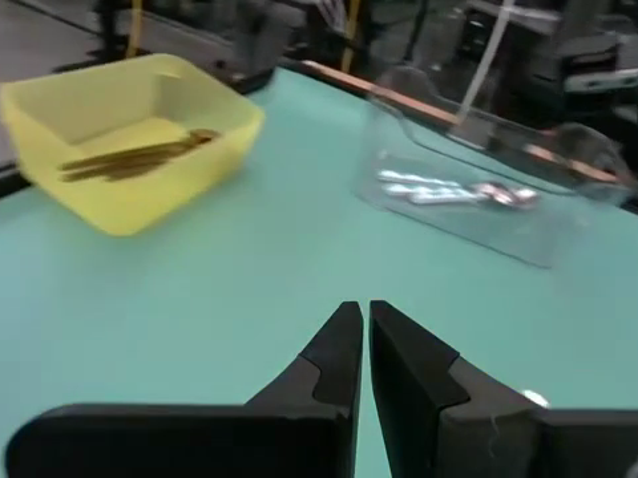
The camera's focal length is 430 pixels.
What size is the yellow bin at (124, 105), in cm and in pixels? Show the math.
Real size ≈ 20.2 cm
Opposite edges: (20, 169), (261, 120)
Size in pixels = √((261 - 20)² + (169 - 120)²) = 246 px
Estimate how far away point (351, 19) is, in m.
2.188
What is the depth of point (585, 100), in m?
0.293
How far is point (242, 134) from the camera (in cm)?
39.6
